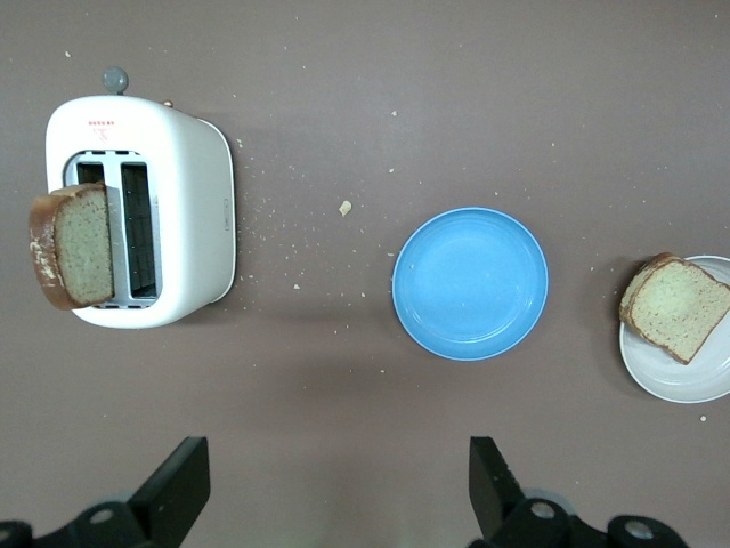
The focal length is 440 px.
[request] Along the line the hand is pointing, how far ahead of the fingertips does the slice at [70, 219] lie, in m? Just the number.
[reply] 0.208
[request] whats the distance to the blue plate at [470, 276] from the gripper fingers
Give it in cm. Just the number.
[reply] 44.2
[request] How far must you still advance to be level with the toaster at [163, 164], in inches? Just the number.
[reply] 10.1
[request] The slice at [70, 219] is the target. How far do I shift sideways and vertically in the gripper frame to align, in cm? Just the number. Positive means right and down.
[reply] [-23.8, -9.3]
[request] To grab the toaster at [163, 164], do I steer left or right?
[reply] left
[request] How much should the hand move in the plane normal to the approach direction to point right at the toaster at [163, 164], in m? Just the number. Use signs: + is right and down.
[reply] [-0.179, -0.146]
